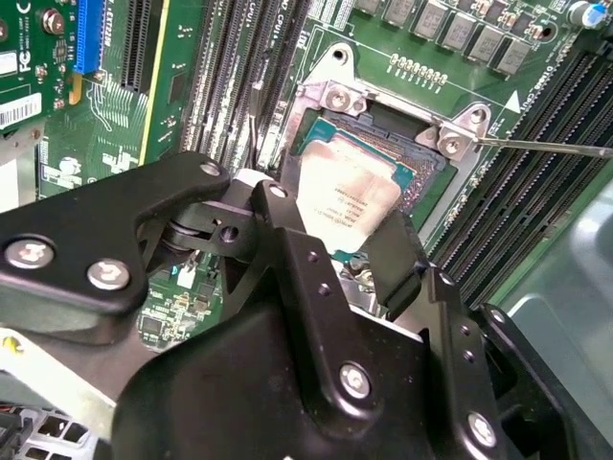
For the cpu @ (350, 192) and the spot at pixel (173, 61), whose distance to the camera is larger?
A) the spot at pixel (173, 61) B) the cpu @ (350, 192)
B)
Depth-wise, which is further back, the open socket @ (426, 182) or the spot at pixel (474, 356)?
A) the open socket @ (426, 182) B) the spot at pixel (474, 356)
A)
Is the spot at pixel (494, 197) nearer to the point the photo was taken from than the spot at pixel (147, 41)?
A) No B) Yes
A)
